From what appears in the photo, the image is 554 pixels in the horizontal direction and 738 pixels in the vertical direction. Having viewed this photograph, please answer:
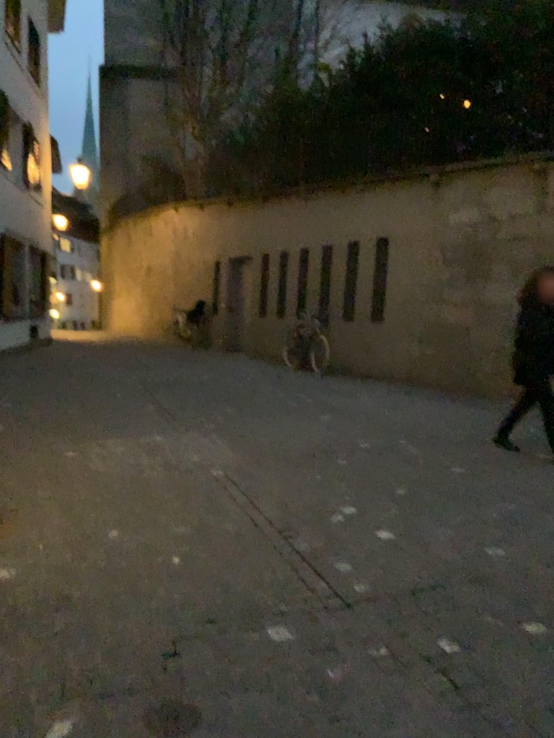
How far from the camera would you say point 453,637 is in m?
2.57

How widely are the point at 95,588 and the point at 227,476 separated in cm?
189

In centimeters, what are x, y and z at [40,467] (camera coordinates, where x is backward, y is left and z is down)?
(-471, 180, 81)

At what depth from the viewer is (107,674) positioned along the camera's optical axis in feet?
7.23

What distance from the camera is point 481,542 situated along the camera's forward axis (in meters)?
3.54

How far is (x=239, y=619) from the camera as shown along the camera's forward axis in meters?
2.64

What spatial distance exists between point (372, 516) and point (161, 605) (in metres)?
1.63

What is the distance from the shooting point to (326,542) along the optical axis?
3506 mm

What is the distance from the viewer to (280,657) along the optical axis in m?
2.38

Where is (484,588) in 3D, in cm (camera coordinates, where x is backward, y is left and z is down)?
(-299, -102, 111)

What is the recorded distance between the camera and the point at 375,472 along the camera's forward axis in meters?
4.77

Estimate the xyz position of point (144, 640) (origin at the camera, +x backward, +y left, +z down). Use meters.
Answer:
(-2.44, 0.52, 1.11)

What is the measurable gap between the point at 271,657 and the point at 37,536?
5.55 ft

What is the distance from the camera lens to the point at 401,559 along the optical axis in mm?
3301

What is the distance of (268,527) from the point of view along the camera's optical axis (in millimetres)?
3693

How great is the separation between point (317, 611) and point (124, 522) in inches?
57.1
